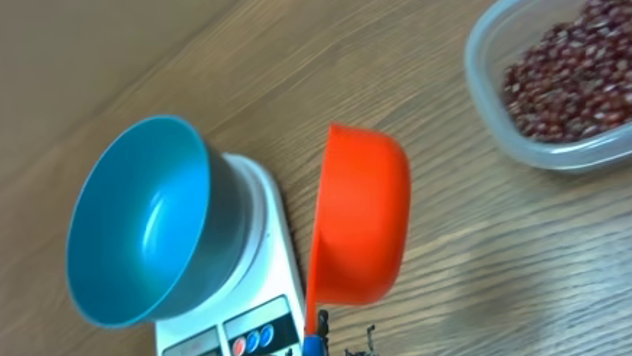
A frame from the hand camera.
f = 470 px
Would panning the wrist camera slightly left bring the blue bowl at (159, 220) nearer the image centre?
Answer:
yes
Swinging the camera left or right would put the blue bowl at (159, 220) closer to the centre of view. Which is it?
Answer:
left
